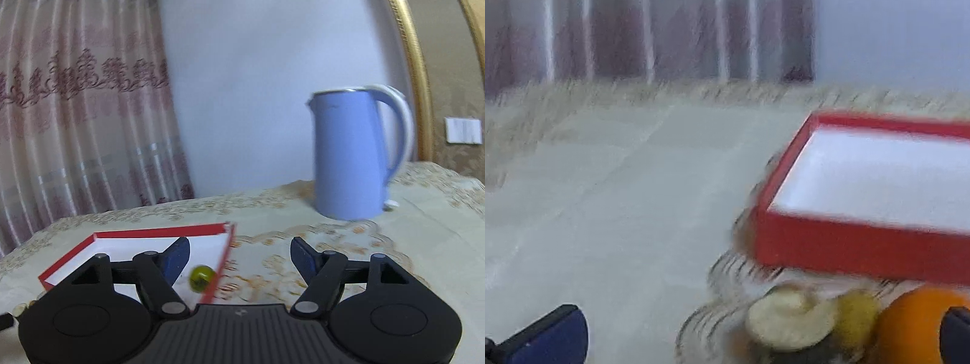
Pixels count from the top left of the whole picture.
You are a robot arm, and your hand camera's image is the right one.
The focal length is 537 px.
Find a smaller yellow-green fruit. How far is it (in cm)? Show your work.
Pixel: (855, 317)
Edges: (853, 361), (860, 289)
Apparent size = √((860 − 853)² + (361 − 289)²) = 72 px
Actual size ≈ 3.0 cm
Distance = focal length × actual size ÷ apparent size = 537 × 3.0 ÷ 72 = 22.4 cm
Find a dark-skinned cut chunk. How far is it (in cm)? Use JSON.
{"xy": [790, 350], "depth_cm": 18.1}
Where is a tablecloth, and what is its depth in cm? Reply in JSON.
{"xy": [529, 213], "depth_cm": 33.8}
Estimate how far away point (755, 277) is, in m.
0.275
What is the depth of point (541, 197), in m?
0.362
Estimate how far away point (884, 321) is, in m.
0.196
